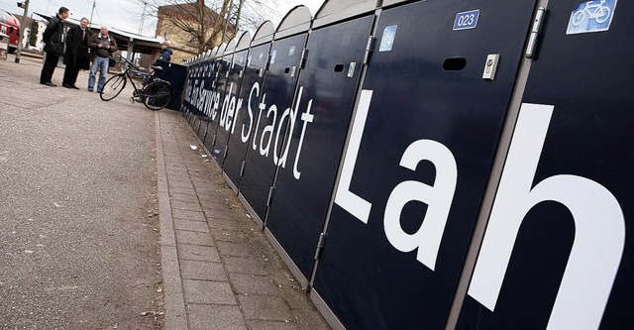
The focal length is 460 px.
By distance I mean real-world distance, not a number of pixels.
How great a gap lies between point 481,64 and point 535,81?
30 cm

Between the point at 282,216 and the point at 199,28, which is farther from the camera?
the point at 199,28

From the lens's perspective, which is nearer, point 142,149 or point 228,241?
point 228,241

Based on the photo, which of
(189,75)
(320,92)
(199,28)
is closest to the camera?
(320,92)

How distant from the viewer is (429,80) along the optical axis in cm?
216

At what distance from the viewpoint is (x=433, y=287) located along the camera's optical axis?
1846mm

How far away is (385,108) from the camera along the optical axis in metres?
2.47

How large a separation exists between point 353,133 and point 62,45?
1192 centimetres

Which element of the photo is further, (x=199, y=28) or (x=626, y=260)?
(x=199, y=28)

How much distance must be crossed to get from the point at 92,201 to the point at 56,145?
2213 mm

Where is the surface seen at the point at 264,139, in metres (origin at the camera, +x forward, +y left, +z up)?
(4.63, 0.53, 0.26)

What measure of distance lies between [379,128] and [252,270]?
1460 mm

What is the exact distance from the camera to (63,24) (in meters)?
12.4

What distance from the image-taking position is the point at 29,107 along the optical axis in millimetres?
7922

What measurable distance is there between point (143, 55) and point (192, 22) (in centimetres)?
3453

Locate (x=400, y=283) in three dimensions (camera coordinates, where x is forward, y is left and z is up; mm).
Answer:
(2039, -375, -533)

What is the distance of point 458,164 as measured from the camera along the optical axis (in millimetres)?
1859

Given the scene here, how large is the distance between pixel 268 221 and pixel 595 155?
120 inches

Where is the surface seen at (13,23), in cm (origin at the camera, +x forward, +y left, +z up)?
(2958, 1973, 921)

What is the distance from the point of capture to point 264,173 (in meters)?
4.39

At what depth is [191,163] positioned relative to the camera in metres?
6.93

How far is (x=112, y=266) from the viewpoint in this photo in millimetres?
2875

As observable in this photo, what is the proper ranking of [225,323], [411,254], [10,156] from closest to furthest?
[411,254] < [225,323] < [10,156]
